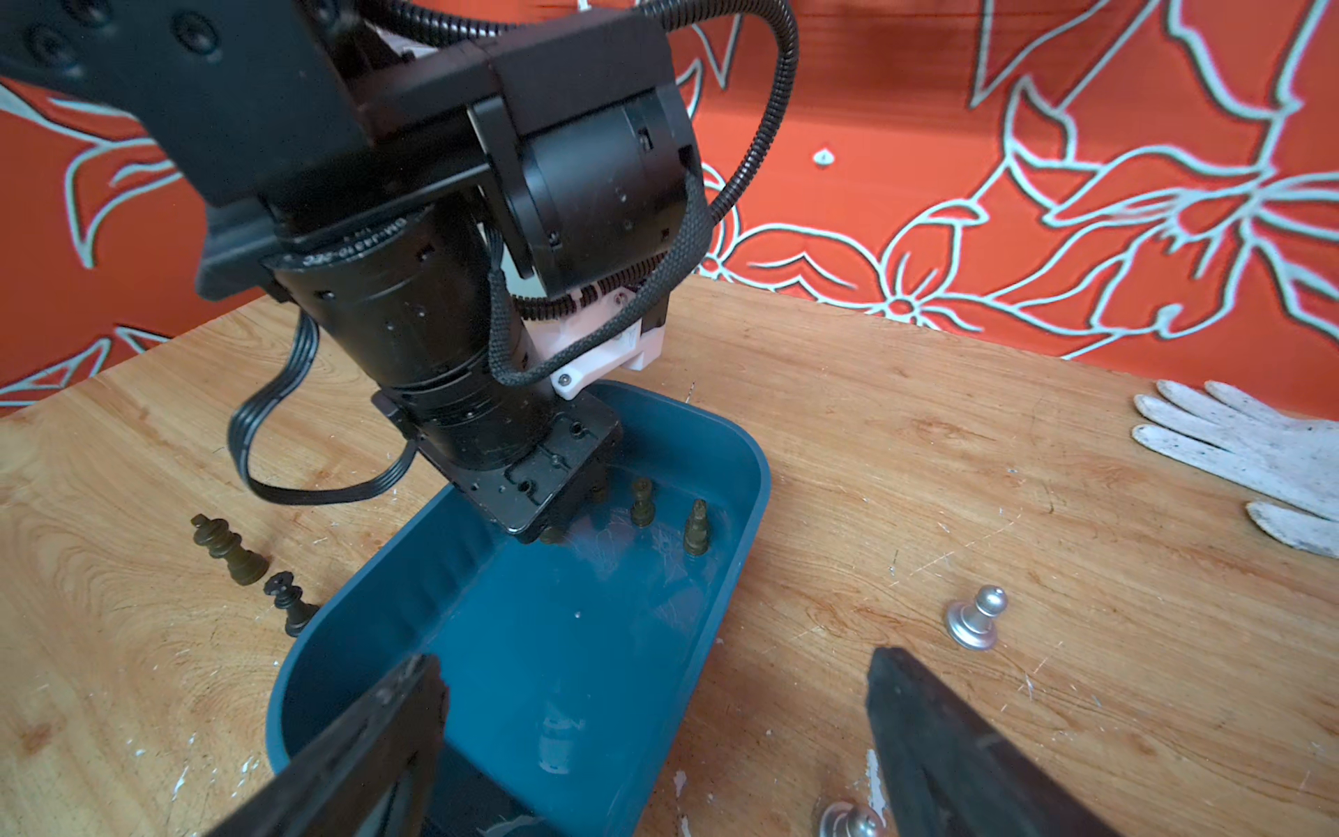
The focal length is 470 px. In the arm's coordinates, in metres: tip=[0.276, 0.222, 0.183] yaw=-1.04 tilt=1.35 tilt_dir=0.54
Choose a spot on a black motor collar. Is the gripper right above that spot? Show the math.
Black motor collar: pixel (358, 250)
Spot straight below the gripper: below the picture
Error right in the picture: about -0.083 m
Error up in the picture: about 0.084 m
Picture right, in the arm's axes = (cos(yaw), sin(yaw)) = (cos(-1.04), sin(-1.04)) = (0.506, -0.862)
Picture up, in the arm's axes = (-sin(yaw), cos(yaw)) = (0.862, 0.506)
Move = error right * picture right + error up * picture up = -0.083 * (0.506, -0.862) + 0.084 * (0.862, 0.506) = (0.030, 0.114) m
Goal = tip + move = (0.276, 0.222) + (0.030, 0.114) = (0.306, 0.336) m
Distance to move = sqrt(0.030^2 + 0.114^2) = 0.118 m
Lined up (within 0.02 m)? 0.118 >= 0.02, so no
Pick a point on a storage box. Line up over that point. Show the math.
Storage box: pixel (754, 464)
Spot straight below the gripper: below the picture
Error right in the picture: about 0.056 m
Error up in the picture: about 0.161 m
Picture right, in the arm's axes = (cos(yaw), sin(yaw)) = (cos(-1.04), sin(-1.04)) = (0.506, -0.862)
Picture up, in the arm's axes = (-sin(yaw), cos(yaw)) = (0.862, 0.506)
Move = error right * picture right + error up * picture up = 0.056 * (0.506, -0.862) + 0.161 * (0.862, 0.506) = (0.167, 0.033) m
Goal = tip + move = (0.276, 0.222) + (0.167, 0.033) = (0.443, 0.255) m
Distance to move = sqrt(0.167^2 + 0.033^2) = 0.170 m
Lined up before moving (within 0.02 m)? 0.170 >= 0.02, so no
